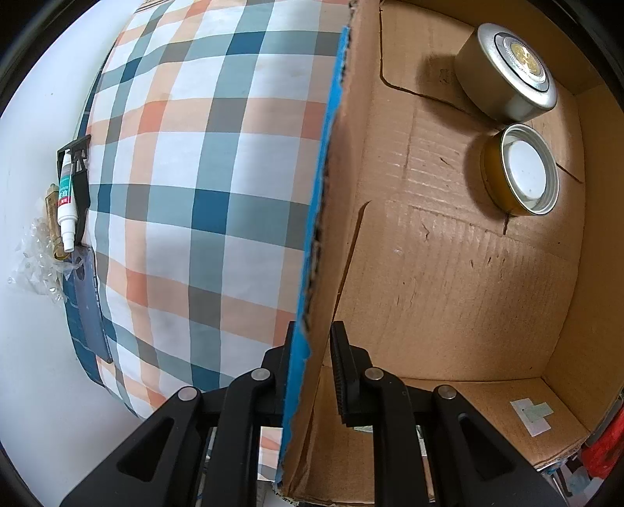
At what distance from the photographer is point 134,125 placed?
14.2cm

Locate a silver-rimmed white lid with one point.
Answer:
(523, 170)

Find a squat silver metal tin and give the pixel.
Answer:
(507, 74)

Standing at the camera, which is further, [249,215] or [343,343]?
[249,215]

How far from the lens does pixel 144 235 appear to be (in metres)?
0.16

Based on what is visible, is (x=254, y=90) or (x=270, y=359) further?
(x=254, y=90)

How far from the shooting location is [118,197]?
0.15m

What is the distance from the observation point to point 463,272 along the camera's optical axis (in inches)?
5.69

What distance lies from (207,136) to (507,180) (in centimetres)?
20.5

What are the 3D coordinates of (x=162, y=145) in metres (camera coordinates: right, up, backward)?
(-0.120, 0.094, -0.145)

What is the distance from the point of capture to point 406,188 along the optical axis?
0.461ft

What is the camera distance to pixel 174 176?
0.15 metres

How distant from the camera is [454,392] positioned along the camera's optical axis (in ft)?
0.20

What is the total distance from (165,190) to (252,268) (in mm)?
92

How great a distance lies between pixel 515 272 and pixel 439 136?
118 millimetres

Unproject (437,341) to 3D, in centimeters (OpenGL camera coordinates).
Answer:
(9.1, -5.7, -15.5)

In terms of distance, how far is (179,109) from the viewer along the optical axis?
0.454 ft

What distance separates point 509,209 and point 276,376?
17.7 centimetres

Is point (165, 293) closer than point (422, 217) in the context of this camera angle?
No
